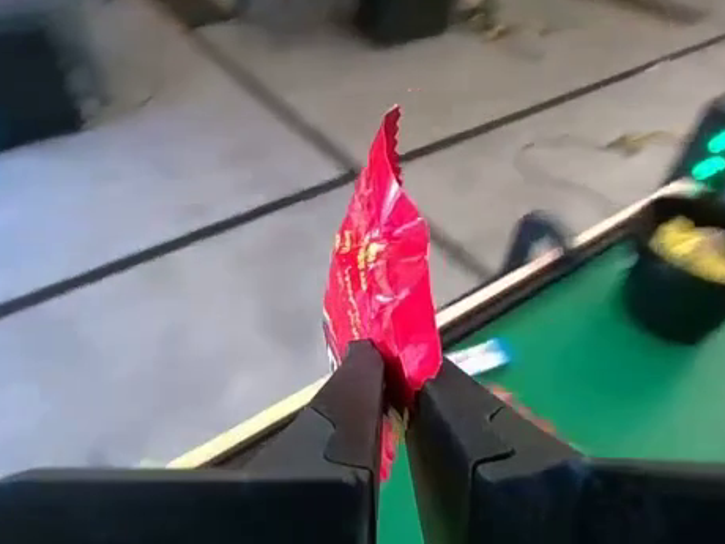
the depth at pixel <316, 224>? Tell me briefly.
The camera sees pixel <316, 224> at a depth of 2.060 m.
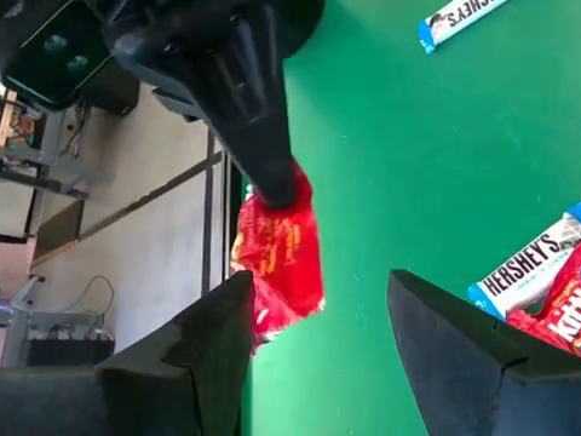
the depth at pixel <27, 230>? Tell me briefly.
The camera sees pixel <27, 230> at a depth of 4.260 m.
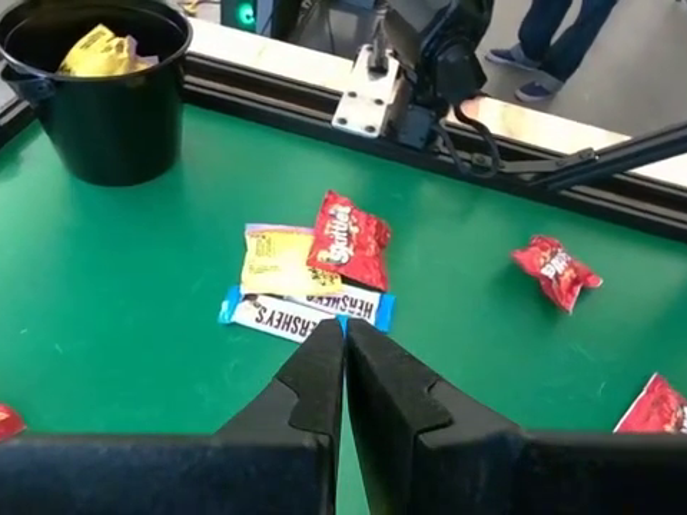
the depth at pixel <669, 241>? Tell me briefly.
The camera sees pixel <669, 241> at a depth of 0.484 m.
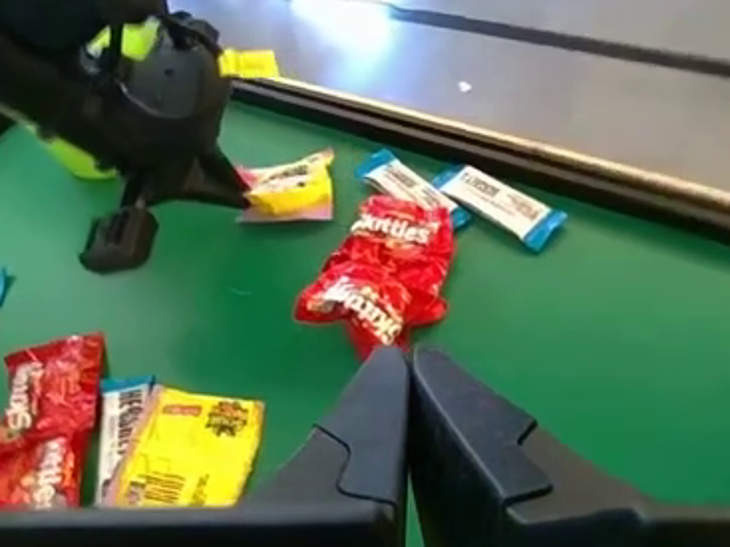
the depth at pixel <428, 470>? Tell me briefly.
The camera sees pixel <428, 470> at a depth of 0.085 m.
